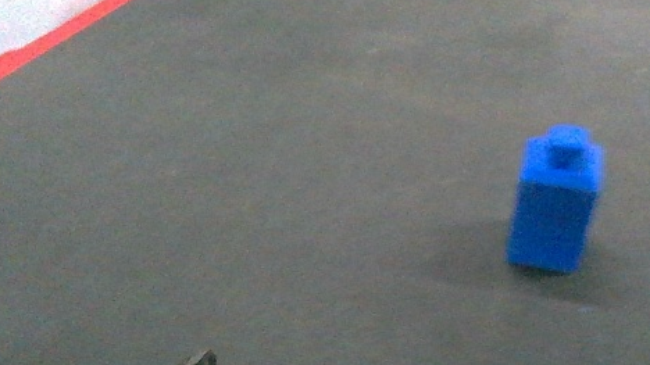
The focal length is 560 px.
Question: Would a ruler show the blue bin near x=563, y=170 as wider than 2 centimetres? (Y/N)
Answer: Y.

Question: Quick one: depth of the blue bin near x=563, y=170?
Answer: 32.9 centimetres.

